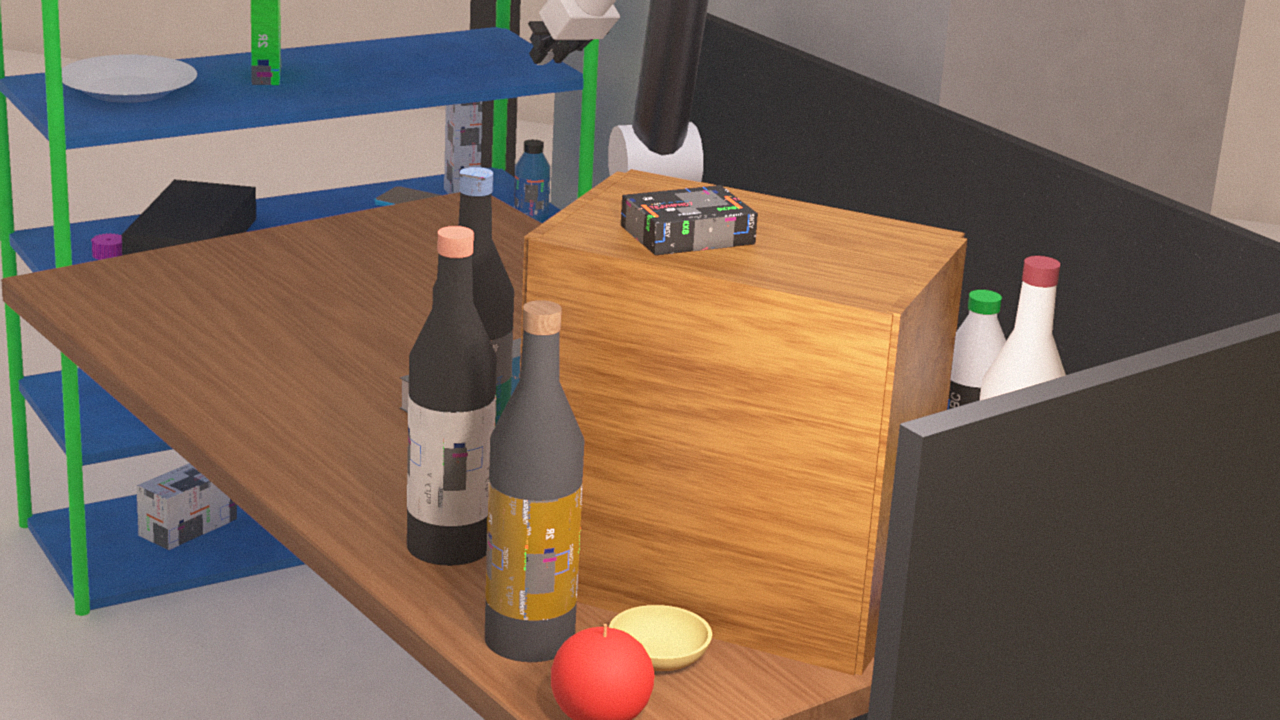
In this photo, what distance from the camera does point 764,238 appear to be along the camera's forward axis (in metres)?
1.891

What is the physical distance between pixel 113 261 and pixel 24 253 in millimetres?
619

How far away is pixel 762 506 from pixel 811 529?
4.4 cm

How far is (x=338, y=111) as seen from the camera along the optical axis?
3.128 m

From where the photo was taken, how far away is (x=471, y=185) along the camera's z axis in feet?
6.761

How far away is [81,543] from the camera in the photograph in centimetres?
317.3

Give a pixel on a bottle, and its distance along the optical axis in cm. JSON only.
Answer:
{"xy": [534, 504], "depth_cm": 181.8}

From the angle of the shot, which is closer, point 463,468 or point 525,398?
point 525,398

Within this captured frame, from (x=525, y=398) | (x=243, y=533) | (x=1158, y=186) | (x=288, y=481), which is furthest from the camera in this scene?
(x=243, y=533)

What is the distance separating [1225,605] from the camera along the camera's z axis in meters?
1.580

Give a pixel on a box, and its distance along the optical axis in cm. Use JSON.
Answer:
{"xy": [688, 220], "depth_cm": 184.1}

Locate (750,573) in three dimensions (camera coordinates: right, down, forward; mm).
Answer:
(92, 177, 1890)

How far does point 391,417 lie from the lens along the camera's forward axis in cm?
228.8

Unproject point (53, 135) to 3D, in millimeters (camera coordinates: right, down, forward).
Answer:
(-754, -289, 2929)

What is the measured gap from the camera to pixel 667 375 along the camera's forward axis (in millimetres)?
1854

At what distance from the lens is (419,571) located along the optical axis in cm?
200.6

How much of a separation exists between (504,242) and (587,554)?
0.864m

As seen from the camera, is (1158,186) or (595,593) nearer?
(595,593)

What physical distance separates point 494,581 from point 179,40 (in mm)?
3917
